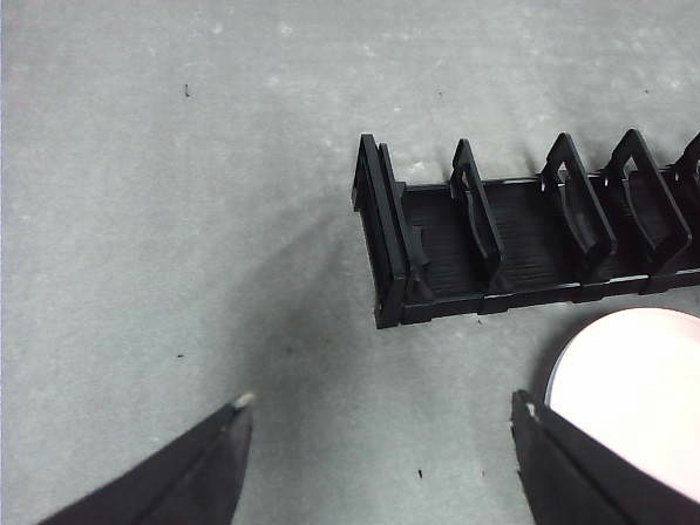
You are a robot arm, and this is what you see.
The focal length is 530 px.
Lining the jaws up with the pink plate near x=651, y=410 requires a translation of 19.5 cm right and 15.5 cm down.
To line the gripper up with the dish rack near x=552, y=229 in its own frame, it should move 14.1 cm right and 4.4 cm down.
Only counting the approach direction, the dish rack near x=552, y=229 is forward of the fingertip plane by 33.0 cm.
